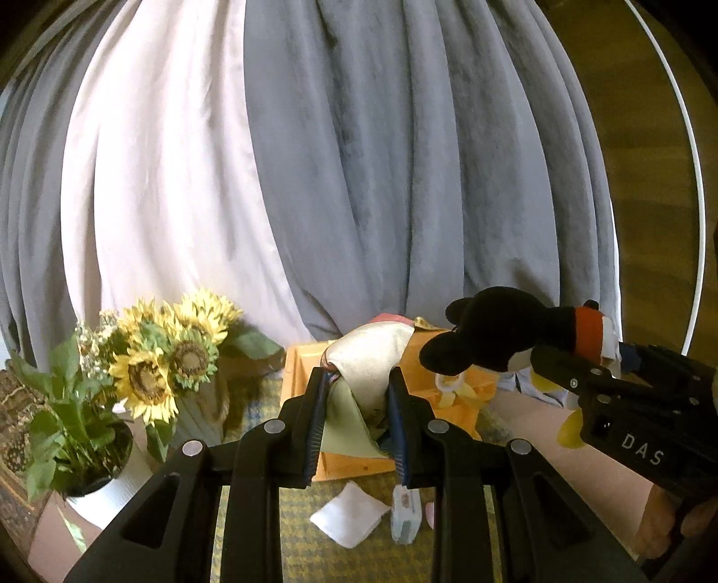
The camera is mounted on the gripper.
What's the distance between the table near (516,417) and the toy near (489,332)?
41.4 cm.

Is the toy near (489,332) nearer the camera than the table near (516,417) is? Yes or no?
Yes.

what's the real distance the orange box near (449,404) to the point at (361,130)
41.5 cm.

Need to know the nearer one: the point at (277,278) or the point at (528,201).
The point at (528,201).

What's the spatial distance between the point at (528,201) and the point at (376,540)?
55.9 cm.

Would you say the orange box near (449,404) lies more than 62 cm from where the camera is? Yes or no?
No.

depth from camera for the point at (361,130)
37.1 cm.

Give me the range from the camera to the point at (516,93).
31.7 cm.

